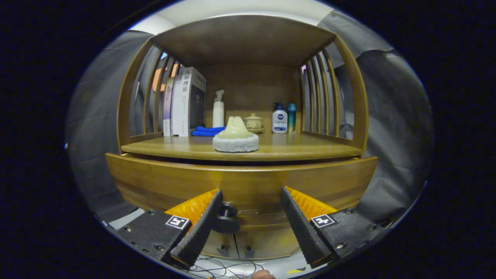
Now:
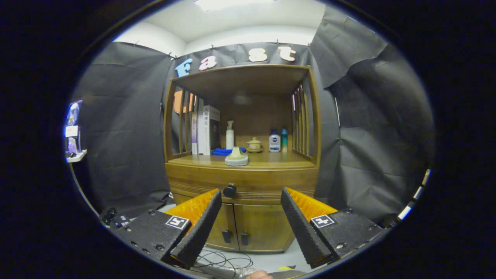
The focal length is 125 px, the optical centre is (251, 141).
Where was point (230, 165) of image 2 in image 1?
[224, 151]
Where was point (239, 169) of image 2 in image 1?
[243, 159]
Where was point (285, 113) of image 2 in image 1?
[292, 86]
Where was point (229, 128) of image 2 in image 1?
[218, 100]
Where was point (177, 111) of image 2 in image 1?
[156, 90]
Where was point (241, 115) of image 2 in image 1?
[234, 85]
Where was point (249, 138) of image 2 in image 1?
[246, 114]
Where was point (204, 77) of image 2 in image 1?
[195, 28]
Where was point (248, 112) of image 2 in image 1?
[244, 81]
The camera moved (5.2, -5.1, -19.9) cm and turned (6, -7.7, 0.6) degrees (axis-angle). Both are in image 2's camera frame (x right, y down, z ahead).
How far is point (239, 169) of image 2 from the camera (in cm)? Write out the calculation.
Same point in image 1: (243, 159)
Lens distortion: too large to triangulate
Depth by eye ≈ 36.4 cm
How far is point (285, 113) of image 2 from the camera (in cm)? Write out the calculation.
Same point in image 1: (292, 86)
Lens distortion: too large to triangulate
Depth by eye ≈ 68.5 cm
